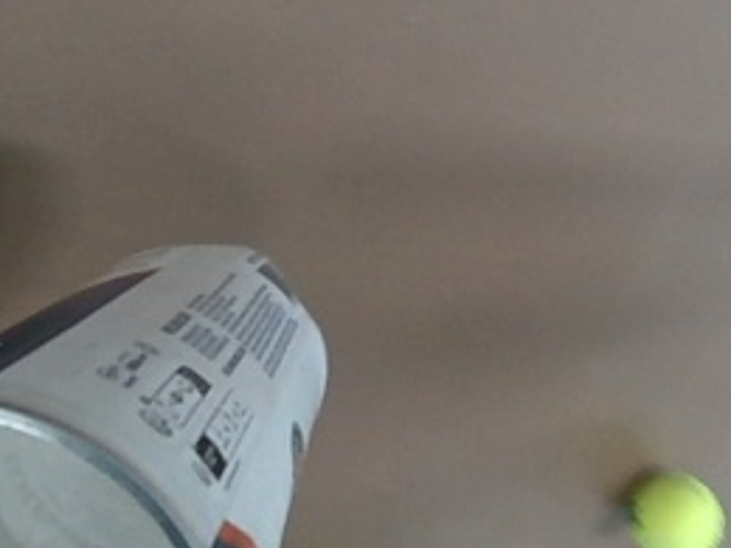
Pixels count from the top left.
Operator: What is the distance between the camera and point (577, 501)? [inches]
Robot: 31.3 inches
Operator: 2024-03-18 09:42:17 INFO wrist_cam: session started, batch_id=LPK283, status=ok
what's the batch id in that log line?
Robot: LPK283
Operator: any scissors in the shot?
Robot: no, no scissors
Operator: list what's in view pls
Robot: A white can with printed labelling and a yellow-green ball on a plain brownish surface.
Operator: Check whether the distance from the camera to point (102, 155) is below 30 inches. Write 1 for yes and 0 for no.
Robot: 1
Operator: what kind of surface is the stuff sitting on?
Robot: plain brownish-grey surface
